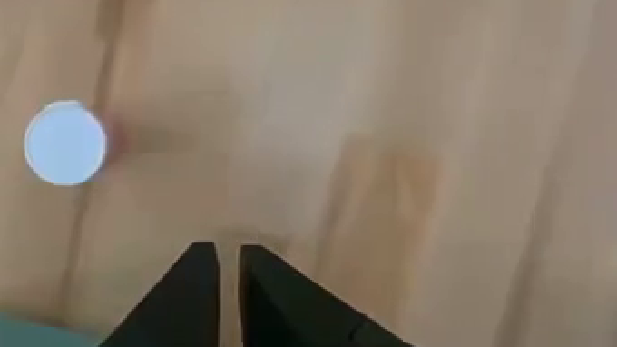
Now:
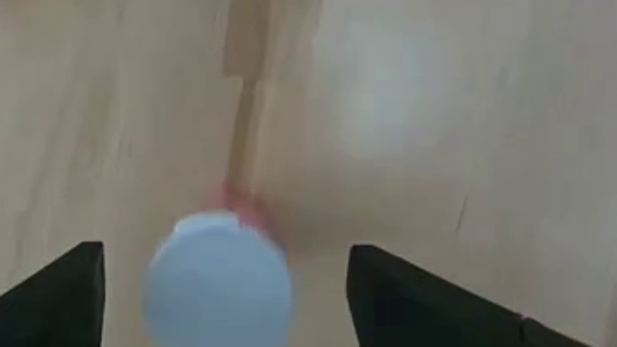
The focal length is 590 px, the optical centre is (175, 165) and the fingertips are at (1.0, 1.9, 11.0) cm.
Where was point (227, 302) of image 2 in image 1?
[70, 147]
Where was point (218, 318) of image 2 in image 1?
[65, 155]
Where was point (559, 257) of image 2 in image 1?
[299, 156]
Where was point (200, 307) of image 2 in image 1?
[55, 150]
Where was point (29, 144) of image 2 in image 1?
out of view
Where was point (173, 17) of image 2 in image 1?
out of view
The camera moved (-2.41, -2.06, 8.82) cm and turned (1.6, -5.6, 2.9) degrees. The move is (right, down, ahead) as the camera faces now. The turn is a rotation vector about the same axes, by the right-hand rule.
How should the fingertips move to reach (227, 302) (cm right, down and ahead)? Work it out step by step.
Same point in image 1: (70, 147)
Lens distortion: small
Corrected for the turn = (70, 147) rotated by (-1.6, 5.6, -2.9) degrees = (128, 167)
Shift in y = 167 - 302 = -135 px
Pixels from centre = 167 - 165 = 2 px
Depth = (focal length × move down - pixels from centre × move ahead) / shift = (590 × (-2.06) - 2 × 8.82) / (-135) = (-1215.4 - 17.64) / (-135) = -1233.04 / (-135) = 9.1 cm
Right of the camera = (x - centre x) × depth / focal length = (227 - 175) × 9.1 / 590 = 0.8 cm
Down from the camera = (y - centre y) × depth / focal length = (302 - 165) × 9.1 / 590 = 2.1 cm
From the fingertips = (right, down, depth) - fingertips = (0.8, 2.1, 9.1) - (1.0, 1.9, 11.0) = (-0.2, 0.2, -1.9) cm
Would closing now pinch that exact spot? yes
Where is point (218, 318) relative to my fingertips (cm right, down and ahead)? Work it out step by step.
Same point in image 1: (65, 155)
Lens distortion: small
Corrected for the turn = (65, 155) rotated by (-1.6, 5.6, -2.9) degrees = (124, 176)
Shift in y = 176 - 318 = -142 px
Pixels from centre = 176 - 165 = 11 px
Depth = (focal length × move down - pixels from centre × move ahead) / shift = (590 × (-2.06) - 11 × 8.82) / (-142) = (-1215.4 - 97.02) / (-142) = -1312.42 / (-142) = 9.2 cm
Right of the camera = (x - centre x) × depth / focal length = (218 - 175) × 9.2 / 590 = 0.7 cm
Down from the camera = (y - centre y) × depth / focal length = (318 - 165) × 9.2 / 590 = 2.4 cm
From the fingertips = (right, down, depth) - fingertips = (0.7, 2.4, 9.2) - (1.0, 1.9, 11.0) = (-0.3, 0.5, -1.8) cm
Would closing now pinch that exact spot? yes
